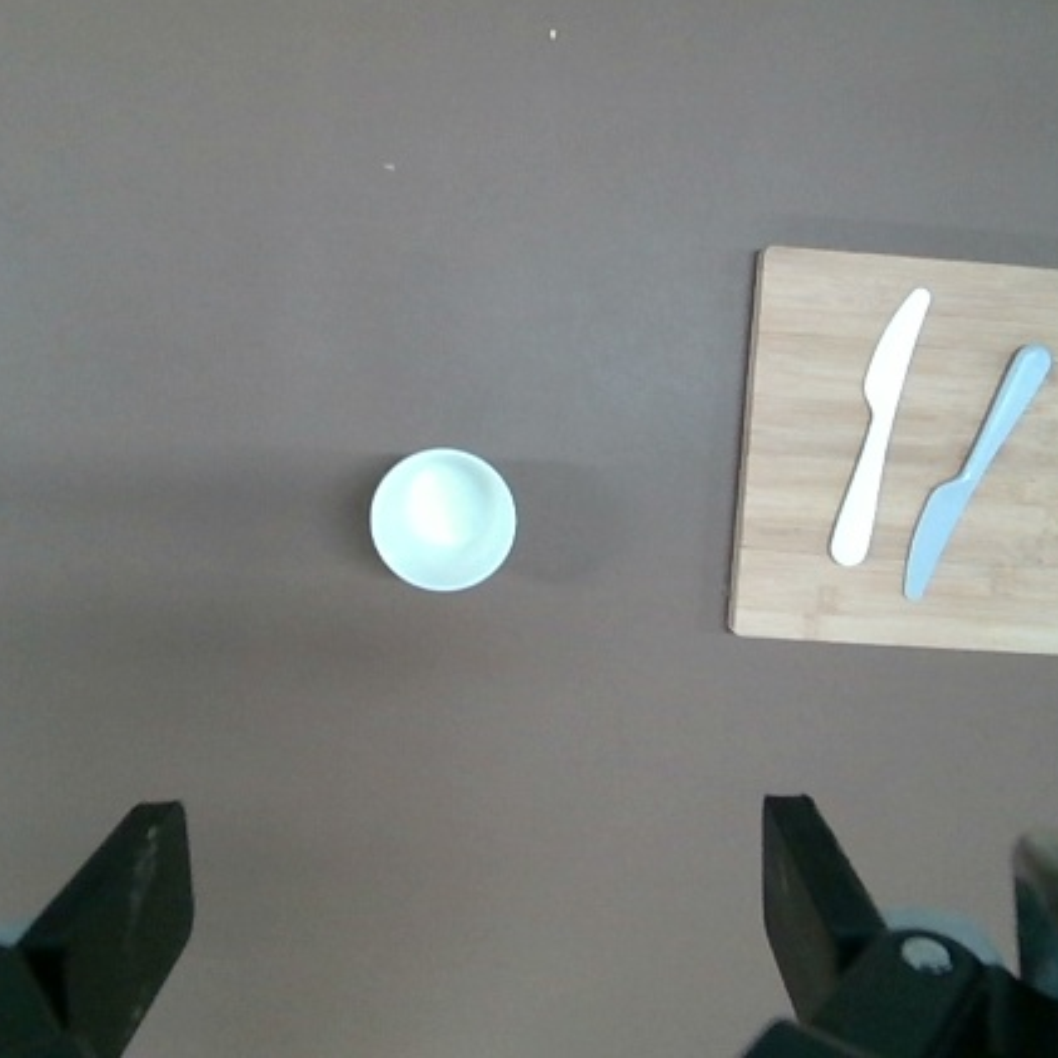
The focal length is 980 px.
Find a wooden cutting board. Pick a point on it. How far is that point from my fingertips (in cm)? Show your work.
Where the fingertips would meet: at (474, 812), depth ≈ 16.4 cm
Wooden cutting board: at (1031, 579), depth ≈ 59.8 cm
Forward = object depth - fingertip depth = 59.8 - 16.4 = 43.4 cm
Right of the fingertips ≈ 31.6 cm
Down from the fingertips ≈ 1.5 cm
Straight-line distance = sqrt(forward^2 + right^2 + down^2) = sqrt(43.4^2 + 31.6^2 + 1.5^2) = 53.7 cm
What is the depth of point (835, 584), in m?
0.59
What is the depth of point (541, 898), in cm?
61.2
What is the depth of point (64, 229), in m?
0.58
